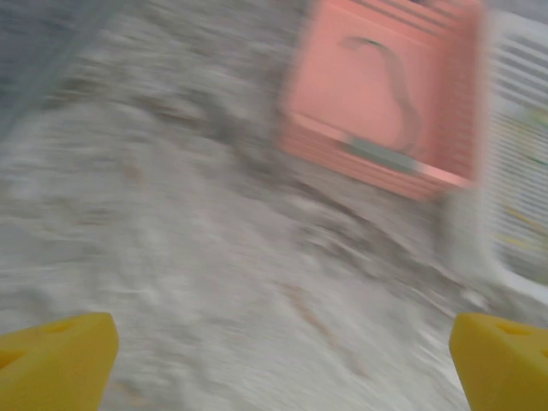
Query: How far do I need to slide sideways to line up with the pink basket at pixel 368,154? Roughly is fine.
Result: right 8 cm
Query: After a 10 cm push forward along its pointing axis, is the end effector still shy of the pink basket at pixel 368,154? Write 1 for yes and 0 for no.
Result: 1
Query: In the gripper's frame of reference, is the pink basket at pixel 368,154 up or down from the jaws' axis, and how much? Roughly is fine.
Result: down 2 cm
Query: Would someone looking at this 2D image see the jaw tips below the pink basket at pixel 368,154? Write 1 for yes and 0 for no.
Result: 1
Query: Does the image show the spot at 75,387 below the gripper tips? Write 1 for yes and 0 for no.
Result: 1
